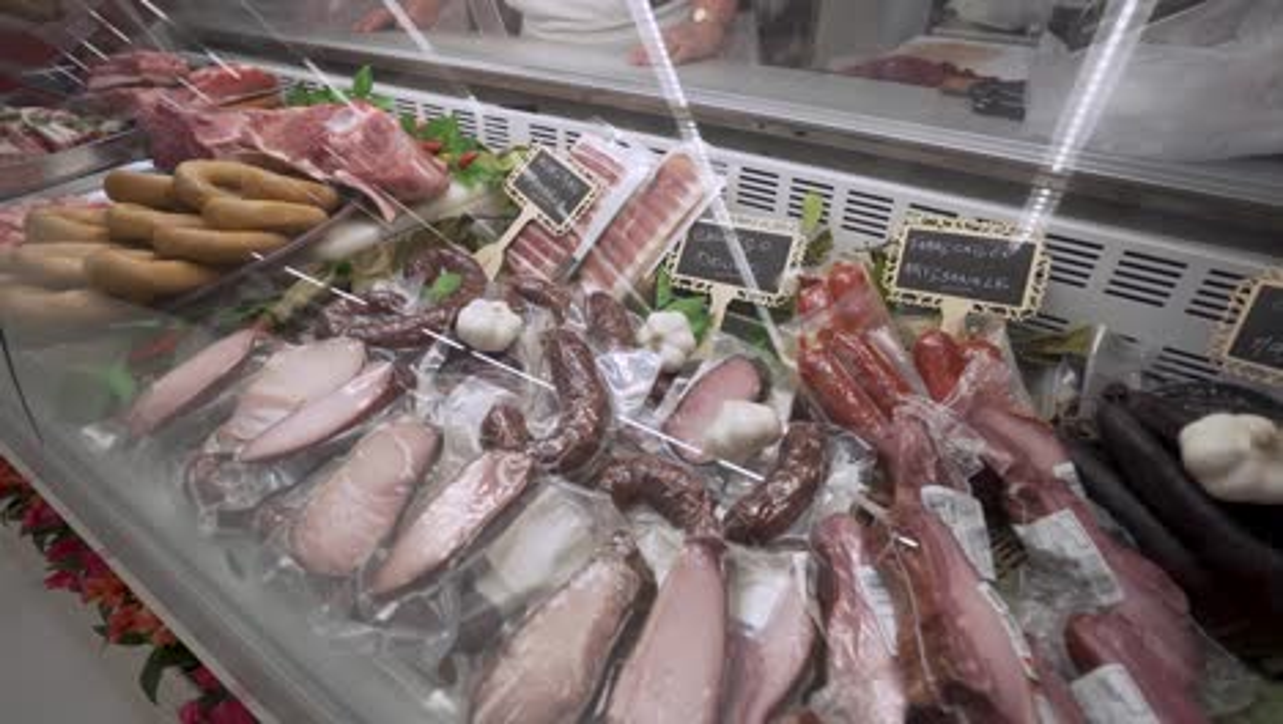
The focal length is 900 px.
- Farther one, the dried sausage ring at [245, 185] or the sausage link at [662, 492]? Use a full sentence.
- Of the dried sausage ring at [245, 185] and the sausage link at [662, 492], the one sitting further away is the dried sausage ring.
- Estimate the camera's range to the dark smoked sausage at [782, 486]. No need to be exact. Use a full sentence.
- The distance between the lens and the dark smoked sausage at [782, 486] is 907 millimeters.
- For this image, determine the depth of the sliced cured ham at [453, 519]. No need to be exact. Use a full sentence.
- Measured from the camera, the sliced cured ham at [453, 519] is 907 millimeters away.
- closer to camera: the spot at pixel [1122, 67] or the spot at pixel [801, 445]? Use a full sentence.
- Of the spot at pixel [1122, 67] and the spot at pixel [801, 445], nearest the camera position is the spot at pixel [801, 445].
